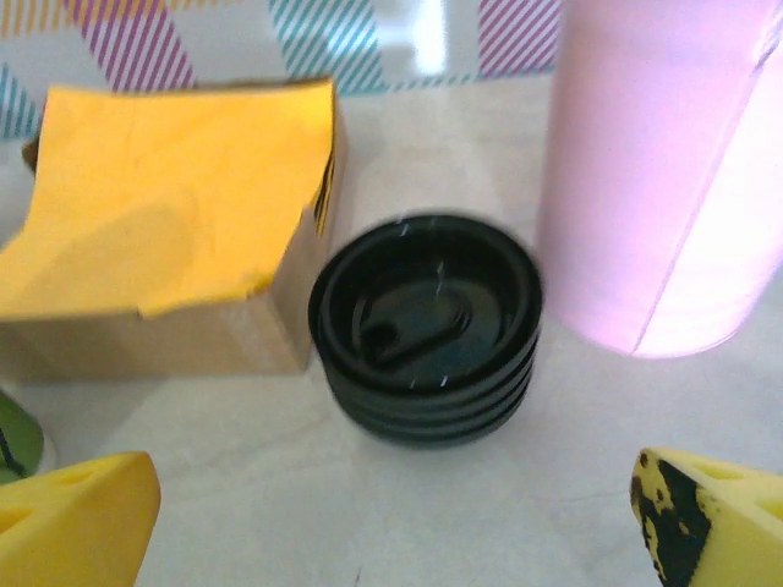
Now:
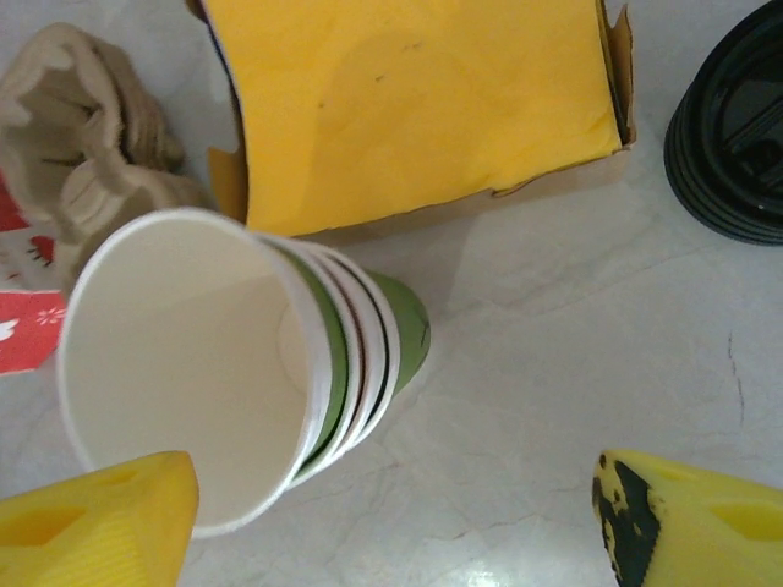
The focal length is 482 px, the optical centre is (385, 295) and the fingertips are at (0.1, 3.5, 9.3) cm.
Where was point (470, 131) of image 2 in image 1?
[159, 274]
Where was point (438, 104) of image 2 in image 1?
[151, 255]
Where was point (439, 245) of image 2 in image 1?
[114, 401]
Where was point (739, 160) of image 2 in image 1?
[364, 346]
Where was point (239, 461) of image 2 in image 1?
out of view
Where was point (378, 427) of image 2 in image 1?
out of view
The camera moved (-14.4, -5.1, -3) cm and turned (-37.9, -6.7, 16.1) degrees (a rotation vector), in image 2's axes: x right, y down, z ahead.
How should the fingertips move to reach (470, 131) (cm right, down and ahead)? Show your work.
Same point in image 1: (159, 274)
Lens distortion: small
Corrected for the turn = (159, 274) rotated by (37.9, 6.7, -16.1) degrees = (134, -17)
Parallax in x = 134 - 470 = -336 px
Pixels from centre = 134 - 385 = -251 px
Depth = (focal length * move right - pixels from centre * move ahead) / parallax = (482 * (-14.4) - (-251) * (-3)) / (-336) = (-6940.8 - 753) / (-336) = -7693.8 / (-336) = 22.9 cm
Right of the camera = (x - centre x) * depth / focal length = (470 - 385) * 22.9 / 482 = 4.0 cm
Down from the camera = (y - centre y) * depth / focal length = (131 - 295) * 22.9 / 482 = -7.8 cm
From the fingertips = (right, down, depth) - fingertips = (4.0, -7.8, 22.9) - (0.1, 3.5, 9.3) = (3.9, -11.3, 13.6) cm
Between the fingers? no
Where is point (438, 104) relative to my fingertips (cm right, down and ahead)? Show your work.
Same point in image 1: (151, 255)
Lens distortion: small
Corrected for the turn = (151, 255) rotated by (37.9, 6.7, -16.1) degrees = (112, -39)
Parallax in x = 112 - 438 = -326 px
Pixels from centre = 112 - 385 = -273 px
Depth = (focal length * move right - pixels from centre * move ahead) / parallax = (482 * (-14.4) - (-273) * (-3)) / (-326) = (-6940.8 - 819) / (-326) = -7759.8 / (-326) = 23.8 cm
Right of the camera = (x - centre x) * depth / focal length = (438 - 385) * 23.8 / 482 = 2.6 cm
Down from the camera = (y - centre y) * depth / focal length = (104 - 295) * 23.8 / 482 = -9.4 cm
From the fingertips = (right, down, depth) - fingertips = (2.6, -9.4, 23.8) - (0.1, 3.5, 9.3) = (2.5, -12.9, 14.5) cm
Between the fingers? no
